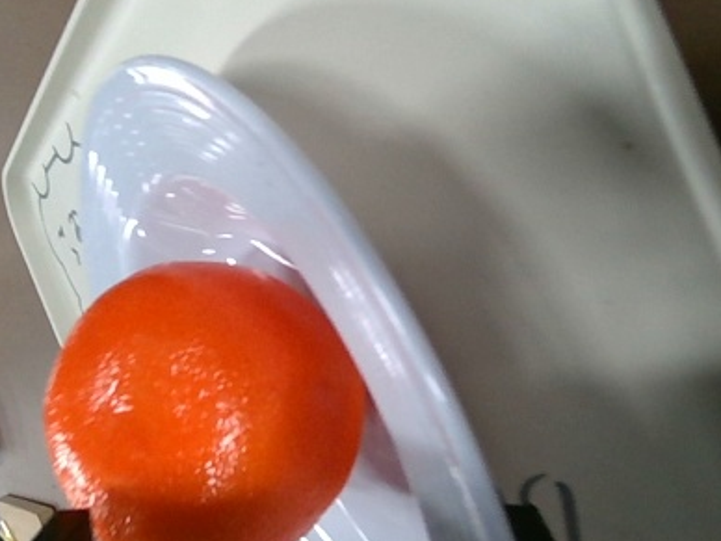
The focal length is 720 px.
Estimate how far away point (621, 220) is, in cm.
12.7
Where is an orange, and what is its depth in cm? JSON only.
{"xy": [203, 411], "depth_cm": 14.7}
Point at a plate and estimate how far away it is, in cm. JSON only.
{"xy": [307, 207], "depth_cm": 12.1}
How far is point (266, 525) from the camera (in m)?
0.151
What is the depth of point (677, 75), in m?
0.112
